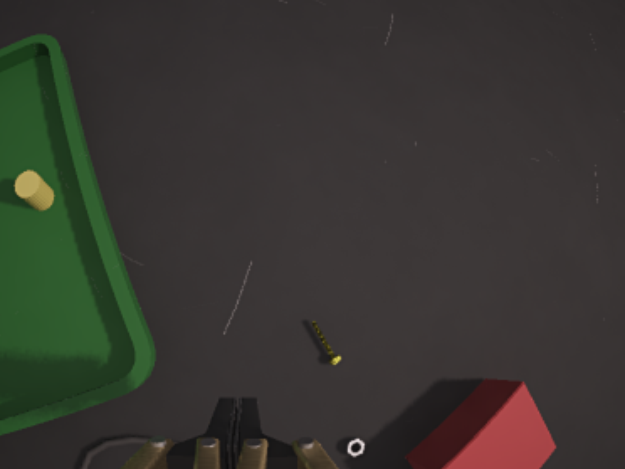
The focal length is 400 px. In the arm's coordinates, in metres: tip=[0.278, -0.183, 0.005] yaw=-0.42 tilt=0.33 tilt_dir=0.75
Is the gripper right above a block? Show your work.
Block: at (483, 453)
Spot straight below the gripper: (229, 392)
Offset right in the image ≈ 0.136 m
Offset up in the image ≈ -0.044 m
Image right, in the arm's axes = (cos(yaw), sin(yaw)) = (cos(-0.42), sin(-0.42)) = (0.913, -0.408)
Image up, in the arm's axes = (-sin(yaw), cos(yaw)) = (0.408, 0.913)
Move = offset right × image right + offset up × image up = 0.136 × (0.913, -0.408) + (-0.044) × (0.408, 0.913) = (0.106, -0.096) m
Target = tip + move = (0.278, -0.183) + (0.106, -0.096) = (0.384, -0.279) m
Length of the move = √(0.106² + (-0.096)²) = 0.143 m
Lined up (within 0.02 m)? 0.143 ≥ 0.02, so no
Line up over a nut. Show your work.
Nut: at (358, 449)
Spot straight below the gripper: (229, 392)
Offset right in the image ≈ 0.073 m
Offset up in the image ≈ -0.039 m
Image right, in the arm's axes = (cos(yaw), sin(yaw)) = (cos(-0.42), sin(-0.42)) = (0.913, -0.408)
Image up, in the arm's axes = (-sin(yaw), cos(yaw)) = (0.408, 0.913)
Move = offset right × image right + offset up × image up = 0.073 × (0.913, -0.408) + (-0.039) × (0.408, 0.913) = (0.051, -0.065) m
Target = tip + move = (0.278, -0.183) + (0.051, -0.065) = (0.329, -0.248) m
Length of the move = √(0.051² + (-0.065)²) = 0.083 m
Lined up to begin with (within 0.02 m)? 0.083 ≥ 0.02, so no
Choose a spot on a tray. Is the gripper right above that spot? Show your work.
Tray: at (2, 261)
Spot straight below the gripper: (229, 392)
Offset right in the image ≈ -0.138 m
Offset up in the image ≈ 0.071 m
Image right, in the arm's axes = (cos(yaw), sin(yaw)) = (cos(-0.42), sin(-0.42)) = (0.913, -0.408)
Image up, in the arm's axes = (-sin(yaw), cos(yaw)) = (0.408, 0.913)
Move = offset right × image right + offset up × image up = -0.138 × (0.913, -0.408) + 0.071 × (0.408, 0.913) = (-0.097, 0.121) m
Target = tip + move = (0.278, -0.183) + (-0.097, 0.121) = (0.181, -0.062) m
Length of the move = √((-0.097)² + 0.121²) = 0.155 m
Lined up (within 0.02 m)? 0.155 ≥ 0.02, so no
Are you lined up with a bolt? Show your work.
Bolt: at (328, 348)
Spot straight below the gripper: (229, 392)
Offset right in the image ≈ 0.055 m
Offset up in the image ≈ 0.024 m
Image right, in the arm's axes = (cos(yaw), sin(yaw)) = (cos(-0.42), sin(-0.42)) = (0.913, -0.408)
Image up, in the arm's axes = (-sin(yaw), cos(yaw)) = (0.408, 0.913)
Move = offset right × image right + offset up × image up = 0.055 × (0.913, -0.408) + 0.024 × (0.408, 0.913) = (0.060, -0.001) m
Target = tip + move = (0.278, -0.183) + (0.060, -0.001) = (0.338, -0.184) m
Length of the move = √(0.060² + (-0.001)²) = 0.060 m
Lined up (within 0.02 m)? 0.060 ≥ 0.02, so no
